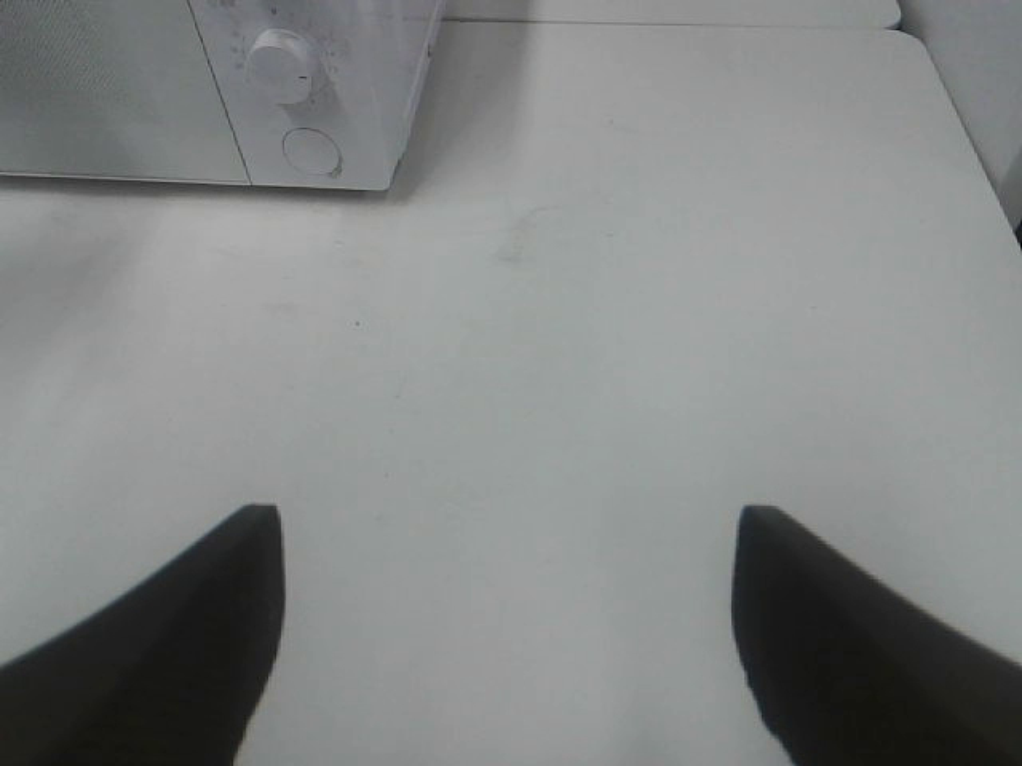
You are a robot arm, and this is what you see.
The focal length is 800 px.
**Question:** To drag the knob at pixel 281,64 toward the centre of the photo, which way should it be pulled, left or right? Return JSON.
**Answer:** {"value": "right"}

**Question:** Say the round door button at pixel 310,150 is blown leftward. Does it drift toward the edge or the middle of the image? Return JSON.
**Answer:** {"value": "the edge"}

